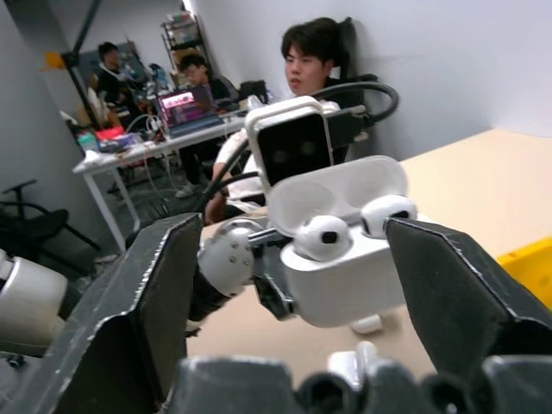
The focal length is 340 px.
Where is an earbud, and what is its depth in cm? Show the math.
Pixel: (385, 207)
Endpoints: (364, 228), (409, 199)
Size in the image = √((409 − 364)² + (228 − 199)²) = 54 px
Real size ≈ 2.1 cm
Distance from the camera = focal length × real size / size in the image = 340 × 2.1 / 54 = 13.2 cm
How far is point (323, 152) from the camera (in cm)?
19.5
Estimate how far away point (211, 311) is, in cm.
29.9
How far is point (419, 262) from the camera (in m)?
0.084
